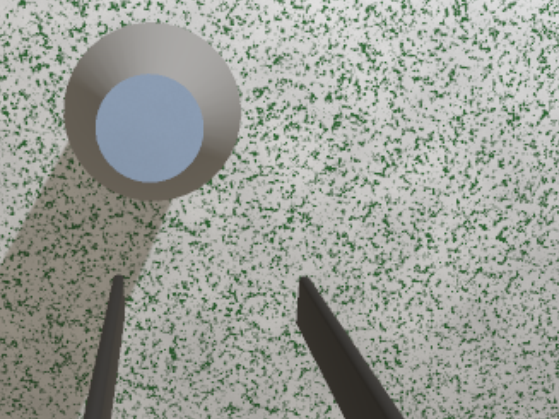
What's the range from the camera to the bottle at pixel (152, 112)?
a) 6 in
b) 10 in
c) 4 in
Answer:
a
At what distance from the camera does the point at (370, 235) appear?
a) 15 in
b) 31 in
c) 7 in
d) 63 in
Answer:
a
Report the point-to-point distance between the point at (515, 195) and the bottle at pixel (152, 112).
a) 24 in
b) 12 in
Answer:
b
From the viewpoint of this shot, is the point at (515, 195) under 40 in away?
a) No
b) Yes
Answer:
b
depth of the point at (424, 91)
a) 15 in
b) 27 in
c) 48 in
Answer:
a
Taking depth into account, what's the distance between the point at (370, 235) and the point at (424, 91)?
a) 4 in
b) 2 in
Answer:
a
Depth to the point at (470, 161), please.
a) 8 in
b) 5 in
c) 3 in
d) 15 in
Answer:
d
